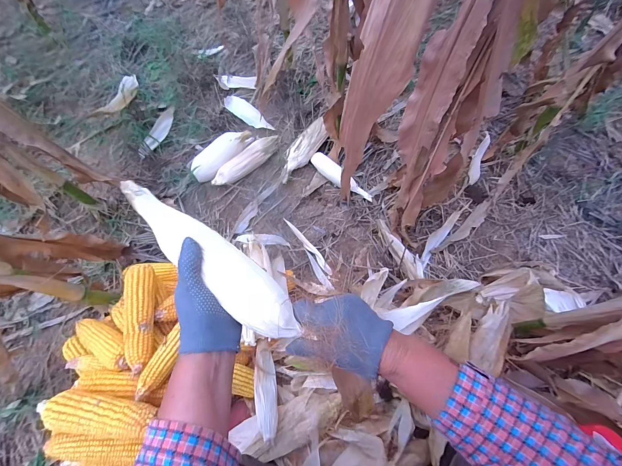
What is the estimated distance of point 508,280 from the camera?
65.8cm

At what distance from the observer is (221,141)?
0.936 metres

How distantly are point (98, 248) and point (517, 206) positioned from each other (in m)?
1.176

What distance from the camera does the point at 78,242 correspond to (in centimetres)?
67.1

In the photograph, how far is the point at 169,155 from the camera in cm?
103.3

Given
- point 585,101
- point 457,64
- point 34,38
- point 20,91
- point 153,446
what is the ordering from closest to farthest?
point 153,446, point 457,64, point 585,101, point 20,91, point 34,38

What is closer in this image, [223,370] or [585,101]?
[223,370]

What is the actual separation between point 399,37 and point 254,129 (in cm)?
78.1

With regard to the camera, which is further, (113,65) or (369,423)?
(113,65)

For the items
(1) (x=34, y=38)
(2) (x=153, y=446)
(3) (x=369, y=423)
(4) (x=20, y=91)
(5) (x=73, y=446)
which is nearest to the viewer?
(2) (x=153, y=446)

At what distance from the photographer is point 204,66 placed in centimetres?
112.2

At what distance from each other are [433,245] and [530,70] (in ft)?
2.384

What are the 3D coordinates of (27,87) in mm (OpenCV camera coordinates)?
(-1098, -561, 1110)

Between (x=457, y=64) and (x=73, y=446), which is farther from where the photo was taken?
(x=73, y=446)

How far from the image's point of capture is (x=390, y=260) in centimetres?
81.4

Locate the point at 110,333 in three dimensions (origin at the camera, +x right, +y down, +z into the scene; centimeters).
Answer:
(-43.5, 21.8, 62.4)

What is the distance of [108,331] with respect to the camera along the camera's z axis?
63.0 cm

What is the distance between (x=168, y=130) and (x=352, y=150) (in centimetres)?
83.9

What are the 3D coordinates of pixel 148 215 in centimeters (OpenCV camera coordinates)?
(-20.0, -2.1, 35.5)

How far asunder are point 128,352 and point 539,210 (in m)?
1.128

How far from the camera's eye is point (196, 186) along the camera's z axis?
3.213ft

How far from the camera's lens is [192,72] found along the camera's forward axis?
1.079 meters

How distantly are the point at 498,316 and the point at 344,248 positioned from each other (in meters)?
0.424
